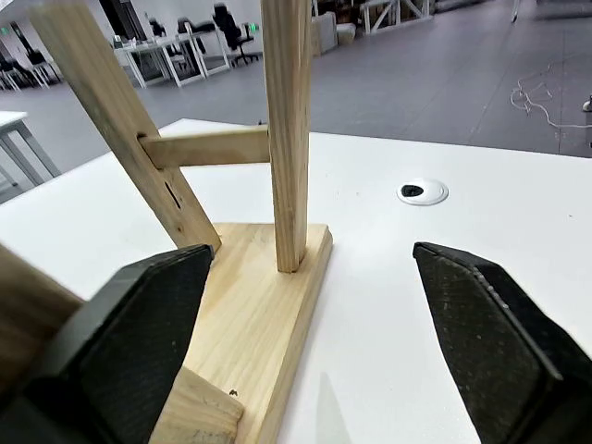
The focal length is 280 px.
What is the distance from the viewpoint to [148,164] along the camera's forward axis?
21.3 centimetres

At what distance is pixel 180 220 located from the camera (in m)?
0.245

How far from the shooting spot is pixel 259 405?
167 mm

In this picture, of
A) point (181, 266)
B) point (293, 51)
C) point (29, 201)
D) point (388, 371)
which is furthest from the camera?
point (29, 201)

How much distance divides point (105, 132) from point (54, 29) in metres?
0.060

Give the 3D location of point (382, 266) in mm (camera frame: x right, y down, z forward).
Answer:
(68, 29, 255)

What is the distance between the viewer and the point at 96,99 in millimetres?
177

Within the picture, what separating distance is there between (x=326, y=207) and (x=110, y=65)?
23.1 cm

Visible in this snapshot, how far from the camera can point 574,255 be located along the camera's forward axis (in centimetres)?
22.4

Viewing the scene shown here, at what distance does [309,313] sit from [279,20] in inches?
7.46

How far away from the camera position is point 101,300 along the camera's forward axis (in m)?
0.058

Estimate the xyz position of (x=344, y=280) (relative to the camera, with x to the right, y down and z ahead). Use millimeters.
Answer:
(33, 41, 252)

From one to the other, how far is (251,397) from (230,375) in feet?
0.071

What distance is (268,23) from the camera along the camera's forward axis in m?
0.132

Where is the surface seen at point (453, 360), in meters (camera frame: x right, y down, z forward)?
(0.039, 0.034, 0.076)

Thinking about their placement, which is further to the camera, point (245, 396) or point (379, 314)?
point (379, 314)

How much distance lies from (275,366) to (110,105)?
0.662 feet

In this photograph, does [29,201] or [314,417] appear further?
[29,201]

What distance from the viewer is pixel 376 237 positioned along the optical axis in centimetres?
28.6

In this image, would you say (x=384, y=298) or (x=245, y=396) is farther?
(x=384, y=298)

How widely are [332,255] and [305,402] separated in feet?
0.433

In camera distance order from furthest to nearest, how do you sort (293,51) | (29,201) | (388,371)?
1. (29,201)
2. (388,371)
3. (293,51)

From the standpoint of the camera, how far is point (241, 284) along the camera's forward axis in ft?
0.796
